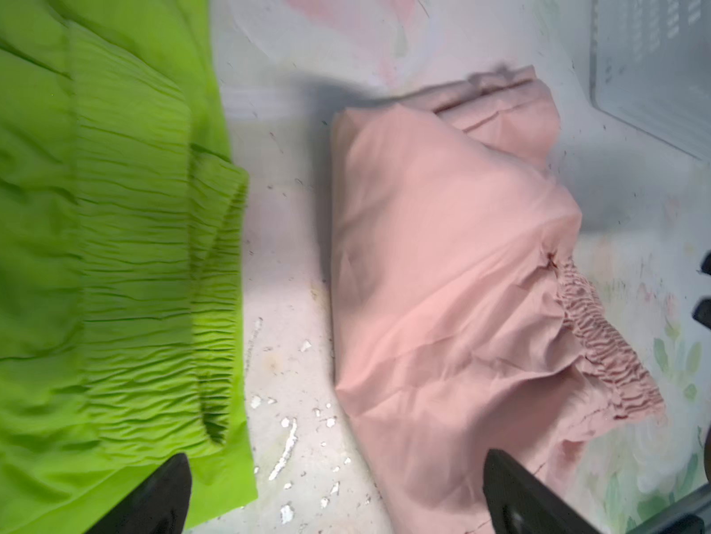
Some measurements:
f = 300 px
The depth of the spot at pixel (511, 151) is 29 centimetres.
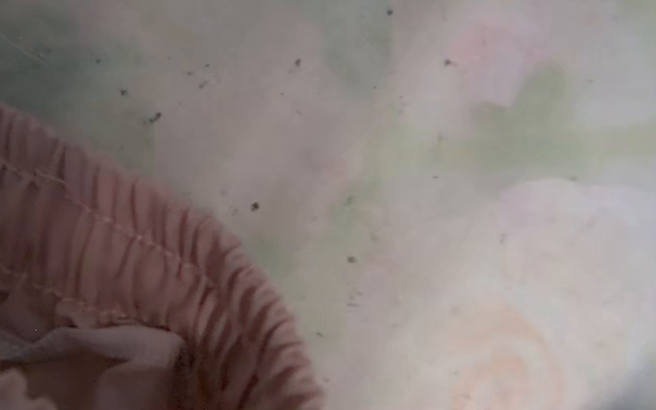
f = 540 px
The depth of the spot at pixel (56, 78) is 11 centimetres.
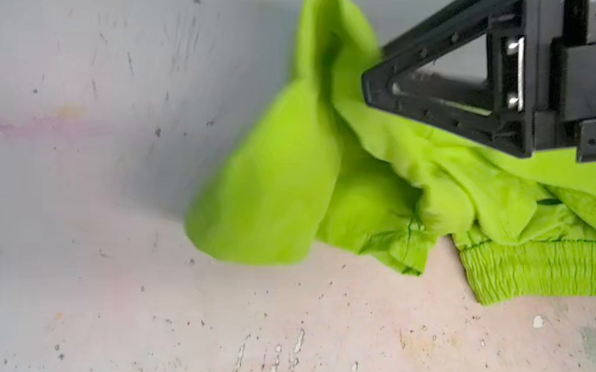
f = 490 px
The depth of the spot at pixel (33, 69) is 41 centimetres.
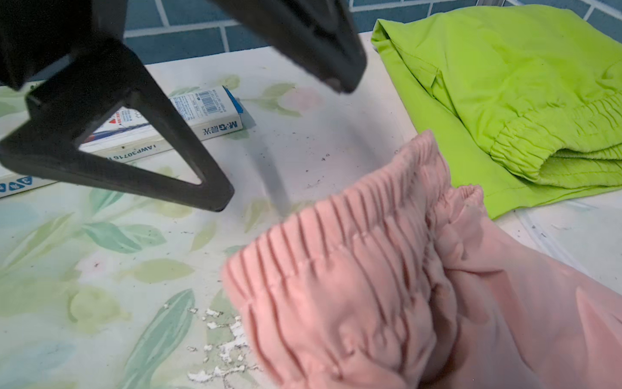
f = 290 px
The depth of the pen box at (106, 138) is 25 centimetres.
